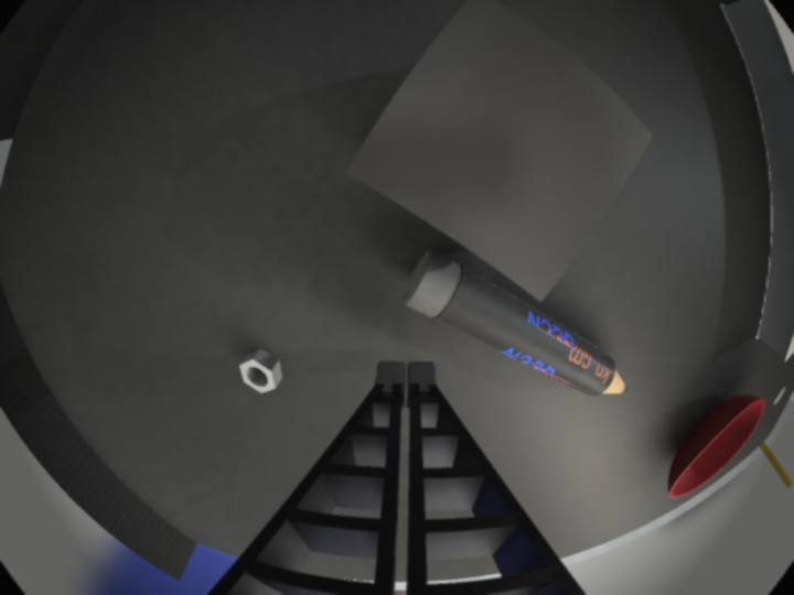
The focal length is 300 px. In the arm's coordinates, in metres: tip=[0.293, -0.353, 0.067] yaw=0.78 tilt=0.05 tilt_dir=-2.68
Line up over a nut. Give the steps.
Nut: at (259, 377)
Spot straight below the gripper: (407, 352)
Error right in the image ≈ -0.066 m
Error up in the image ≈ -0.017 m
Image right, in the arm's axes = (cos(yaw), sin(yaw)) = (cos(0.78), sin(0.78)) = (0.711, 0.703)
Image up, in the arm's axes = (-sin(yaw), cos(yaw)) = (-0.703, 0.711)
Move = error right × image right + error up × image up = -0.066 × (0.711, 0.703) + (-0.017) × (-0.703, 0.711) = (-0.035, -0.058) m
New position = tip + move = (0.293, -0.353) + (-0.035, -0.058) = (0.258, -0.411) m
Length of the move = √((-0.035)² + (-0.058)²) = 0.068 m
Lined up before the move (within 0.02 m)? 0.068 ≥ 0.02, so no
